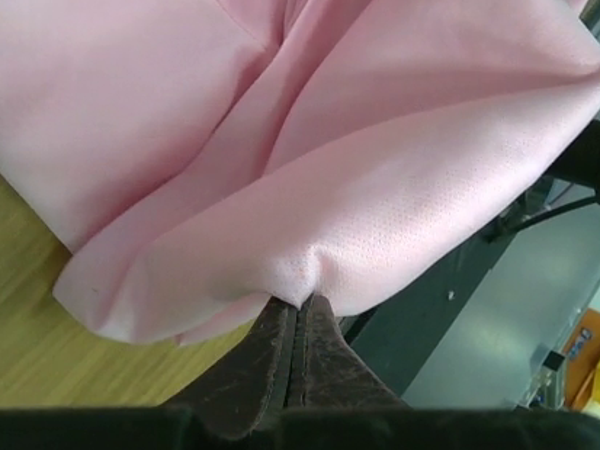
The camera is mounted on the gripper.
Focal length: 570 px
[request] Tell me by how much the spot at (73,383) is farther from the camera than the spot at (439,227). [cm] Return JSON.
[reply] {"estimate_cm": 8.9}
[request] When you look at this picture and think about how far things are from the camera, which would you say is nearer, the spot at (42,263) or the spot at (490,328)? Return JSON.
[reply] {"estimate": "spot at (42,263)"}
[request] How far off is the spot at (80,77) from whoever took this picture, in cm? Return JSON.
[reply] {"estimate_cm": 19.8}
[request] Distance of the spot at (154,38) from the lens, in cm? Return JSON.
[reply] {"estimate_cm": 21.2}
